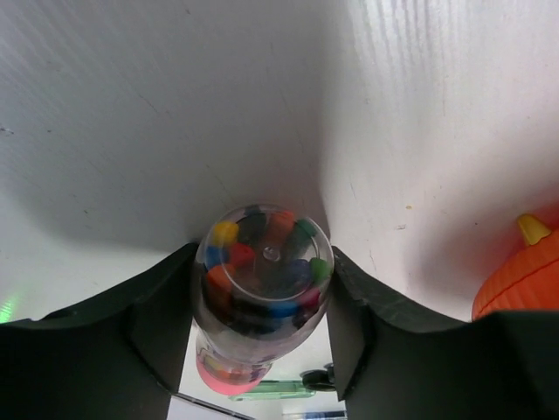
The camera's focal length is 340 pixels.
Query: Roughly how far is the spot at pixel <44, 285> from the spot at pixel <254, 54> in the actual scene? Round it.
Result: roughly 0.15 m
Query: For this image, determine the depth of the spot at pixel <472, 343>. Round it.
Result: roughly 0.04 m
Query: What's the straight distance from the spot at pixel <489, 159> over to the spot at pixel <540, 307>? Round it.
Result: roughly 0.06 m
